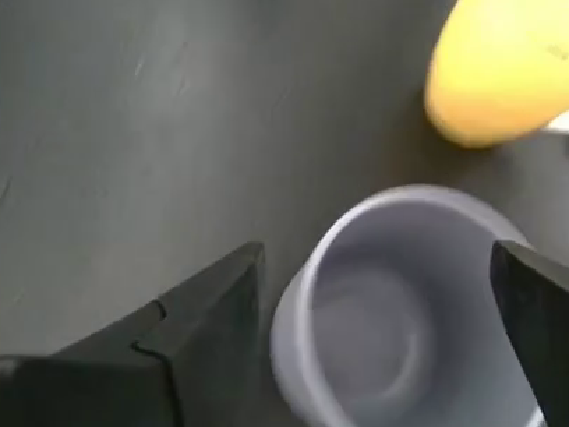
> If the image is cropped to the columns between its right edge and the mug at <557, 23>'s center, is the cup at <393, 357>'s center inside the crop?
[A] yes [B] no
B
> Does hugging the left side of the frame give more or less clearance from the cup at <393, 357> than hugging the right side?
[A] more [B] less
A
